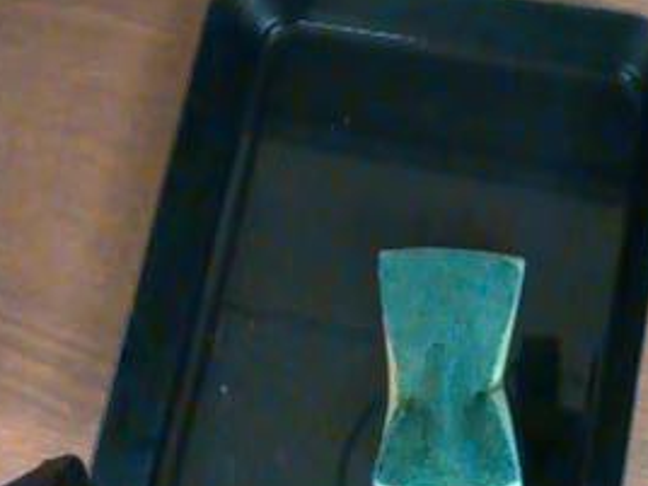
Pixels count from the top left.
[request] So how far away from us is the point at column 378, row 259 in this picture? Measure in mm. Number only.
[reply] 301
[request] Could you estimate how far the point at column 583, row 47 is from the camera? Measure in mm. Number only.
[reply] 306
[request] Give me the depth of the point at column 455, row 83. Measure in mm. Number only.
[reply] 335
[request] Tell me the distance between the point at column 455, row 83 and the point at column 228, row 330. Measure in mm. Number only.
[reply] 142
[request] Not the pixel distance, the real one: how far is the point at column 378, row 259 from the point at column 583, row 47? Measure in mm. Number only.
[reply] 121
